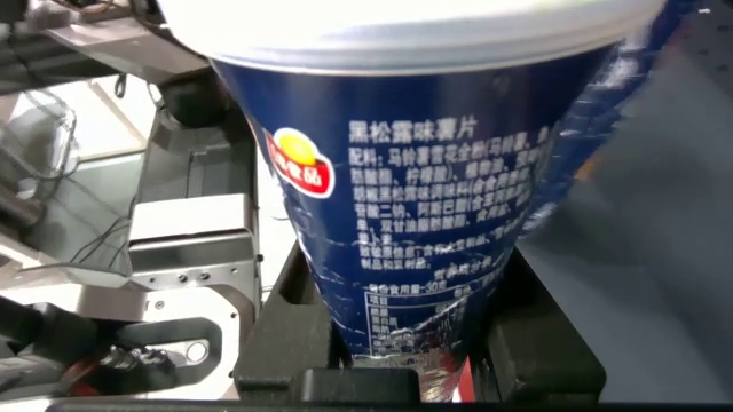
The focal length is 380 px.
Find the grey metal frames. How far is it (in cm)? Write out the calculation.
Pixel: (188, 229)
Opposite edges: (132, 211), (257, 211)
Apparent span = 257 - 132 = 125 px
Real span ≈ 14.5 cm
Distance from the camera = focal length × real span / apparent span = 380 × 14.5 / 125 = 44.1 cm
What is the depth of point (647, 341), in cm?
24.2
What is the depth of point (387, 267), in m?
0.061
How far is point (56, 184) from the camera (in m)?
1.561
